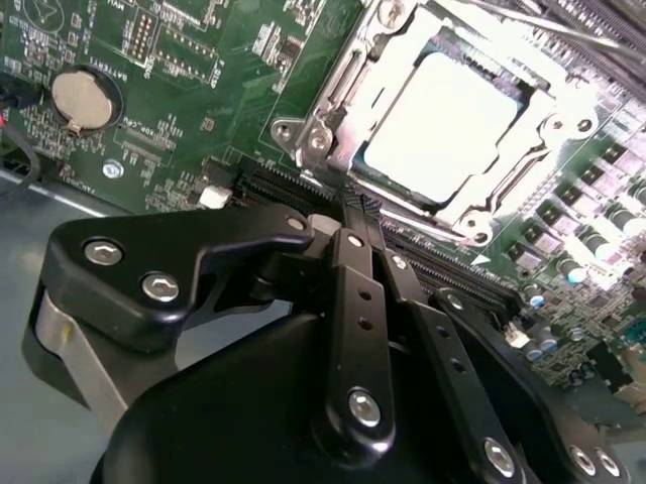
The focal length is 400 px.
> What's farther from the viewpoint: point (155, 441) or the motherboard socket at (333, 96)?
The motherboard socket at (333, 96), I'd say.
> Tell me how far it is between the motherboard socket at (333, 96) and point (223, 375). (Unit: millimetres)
101 mm
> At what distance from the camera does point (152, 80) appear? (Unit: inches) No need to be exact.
It's roughly 5 in from the lens.
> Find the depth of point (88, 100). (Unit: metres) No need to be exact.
Somewhere near 0.14 m.
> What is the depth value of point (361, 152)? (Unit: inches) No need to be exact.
The camera is 6 in from point (361, 152).
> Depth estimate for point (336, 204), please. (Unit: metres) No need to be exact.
The depth is 0.15 m.
